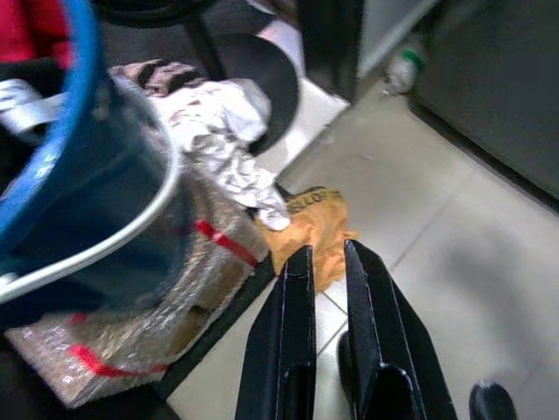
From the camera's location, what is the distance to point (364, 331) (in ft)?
0.252

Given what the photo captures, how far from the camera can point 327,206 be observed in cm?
72.3

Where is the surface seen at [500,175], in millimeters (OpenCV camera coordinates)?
(467, -73, 765)

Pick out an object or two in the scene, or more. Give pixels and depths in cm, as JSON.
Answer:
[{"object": "basket", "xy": [76, 130], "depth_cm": 20.9}, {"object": "orange cloth", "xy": [312, 231], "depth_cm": 70.0}]

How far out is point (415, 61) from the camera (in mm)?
783

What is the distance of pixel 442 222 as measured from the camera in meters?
0.743

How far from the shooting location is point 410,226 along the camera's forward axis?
747 millimetres

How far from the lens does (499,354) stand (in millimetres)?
647

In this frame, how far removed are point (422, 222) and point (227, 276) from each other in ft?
1.390

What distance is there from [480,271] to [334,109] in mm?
443

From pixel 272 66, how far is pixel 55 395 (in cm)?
71.2

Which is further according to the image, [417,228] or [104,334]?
[417,228]

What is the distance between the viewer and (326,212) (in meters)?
0.719

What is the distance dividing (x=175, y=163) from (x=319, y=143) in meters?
0.524

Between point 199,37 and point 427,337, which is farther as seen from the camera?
point 199,37

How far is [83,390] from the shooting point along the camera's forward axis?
457 mm

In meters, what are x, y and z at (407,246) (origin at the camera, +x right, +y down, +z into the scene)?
(0.258, 0.073, 0.733)

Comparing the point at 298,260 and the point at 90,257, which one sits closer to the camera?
the point at 298,260
